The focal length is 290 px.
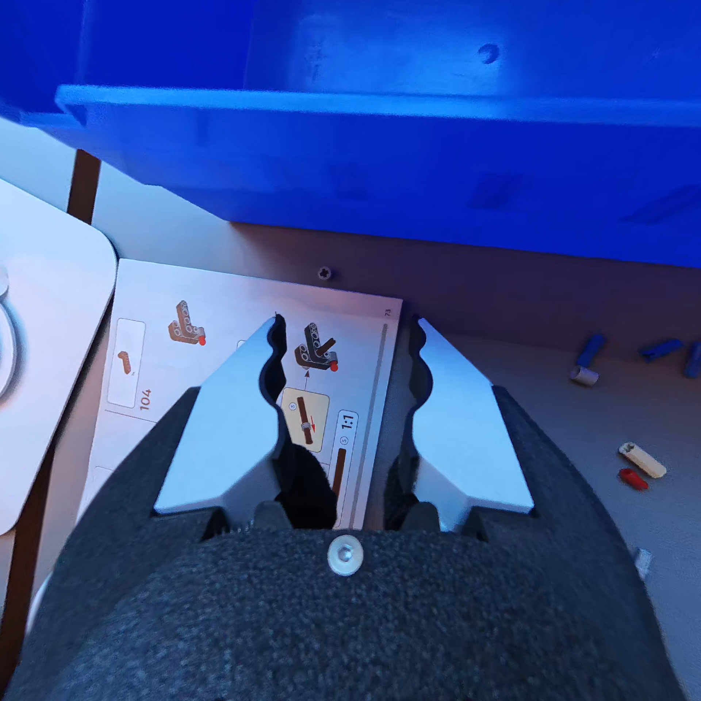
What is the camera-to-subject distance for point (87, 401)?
19.2 cm

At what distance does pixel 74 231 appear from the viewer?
0.187 m

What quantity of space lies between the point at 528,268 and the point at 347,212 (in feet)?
0.311

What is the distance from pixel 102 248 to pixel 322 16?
185mm

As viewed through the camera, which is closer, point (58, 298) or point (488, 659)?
point (488, 659)

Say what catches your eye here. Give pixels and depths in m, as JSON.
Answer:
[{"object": "instruction booklet", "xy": [235, 311], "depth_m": 0.172}]

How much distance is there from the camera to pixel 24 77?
0.282 feet

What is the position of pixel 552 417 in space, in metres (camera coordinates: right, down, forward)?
(0.100, 0.033, 0.146)

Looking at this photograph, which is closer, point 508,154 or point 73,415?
point 508,154

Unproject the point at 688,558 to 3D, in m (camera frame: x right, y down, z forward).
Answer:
(0.157, 0.096, 0.137)

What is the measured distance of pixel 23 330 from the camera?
7.66 inches

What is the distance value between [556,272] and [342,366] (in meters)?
0.118

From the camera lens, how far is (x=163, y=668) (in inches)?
1.52

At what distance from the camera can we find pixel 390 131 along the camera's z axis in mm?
64

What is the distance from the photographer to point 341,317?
161mm

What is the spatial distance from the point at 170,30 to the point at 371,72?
9.4cm

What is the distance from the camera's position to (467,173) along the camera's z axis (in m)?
0.078
